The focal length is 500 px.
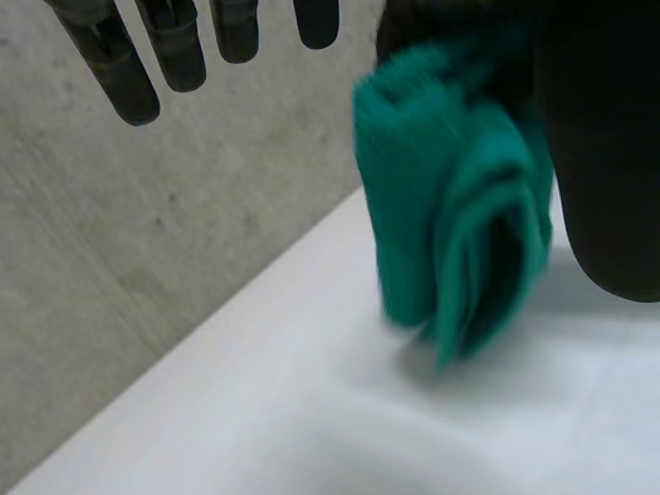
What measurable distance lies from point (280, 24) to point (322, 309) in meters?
0.508

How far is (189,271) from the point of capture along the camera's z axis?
2.291 ft

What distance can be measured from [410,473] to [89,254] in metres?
0.499

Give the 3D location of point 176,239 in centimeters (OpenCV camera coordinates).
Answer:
(-21.4, -1.2, 68.9)

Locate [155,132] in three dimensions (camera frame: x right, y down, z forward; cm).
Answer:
(-24.0, -15.8, 67.3)

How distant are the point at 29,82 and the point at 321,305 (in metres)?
0.442

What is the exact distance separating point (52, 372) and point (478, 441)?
52.6cm

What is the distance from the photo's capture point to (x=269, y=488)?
0.339 meters

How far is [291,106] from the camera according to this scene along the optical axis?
2.623 feet

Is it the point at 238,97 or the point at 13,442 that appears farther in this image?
the point at 238,97

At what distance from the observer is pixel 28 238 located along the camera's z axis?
585 mm

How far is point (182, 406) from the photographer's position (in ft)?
1.679

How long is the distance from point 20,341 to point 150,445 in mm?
229

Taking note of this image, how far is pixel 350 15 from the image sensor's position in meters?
0.875

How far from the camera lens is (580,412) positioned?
0.874ft

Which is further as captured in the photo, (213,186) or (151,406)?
(213,186)

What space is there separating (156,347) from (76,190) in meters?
0.230

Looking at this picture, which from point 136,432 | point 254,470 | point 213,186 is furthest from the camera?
point 213,186

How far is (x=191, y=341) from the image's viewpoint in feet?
2.178

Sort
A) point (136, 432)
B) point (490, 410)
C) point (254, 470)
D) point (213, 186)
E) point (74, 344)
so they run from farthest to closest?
point (213, 186) > point (74, 344) > point (136, 432) > point (254, 470) > point (490, 410)

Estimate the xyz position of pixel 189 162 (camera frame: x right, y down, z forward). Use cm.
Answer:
(-20.0, -12.1, 70.0)

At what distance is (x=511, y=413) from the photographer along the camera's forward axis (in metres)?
0.289

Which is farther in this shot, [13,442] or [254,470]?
[13,442]
